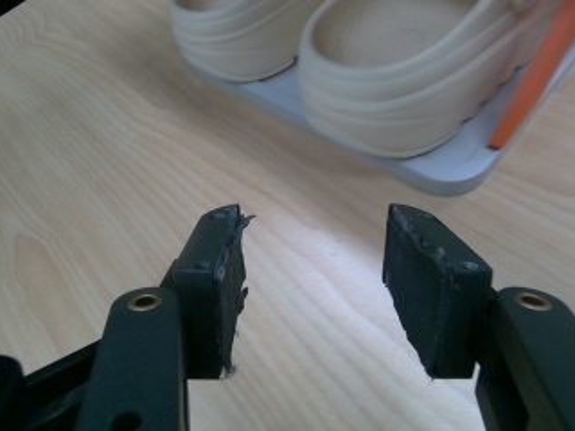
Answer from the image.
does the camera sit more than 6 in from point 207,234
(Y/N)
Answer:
N.
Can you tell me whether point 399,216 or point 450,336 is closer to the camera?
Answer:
Point 450,336 is closest.
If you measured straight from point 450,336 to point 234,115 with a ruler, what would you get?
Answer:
Just about 8.6 in.
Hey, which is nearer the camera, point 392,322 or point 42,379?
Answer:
The nearer one is point 42,379.
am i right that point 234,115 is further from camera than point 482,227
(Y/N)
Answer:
Y.
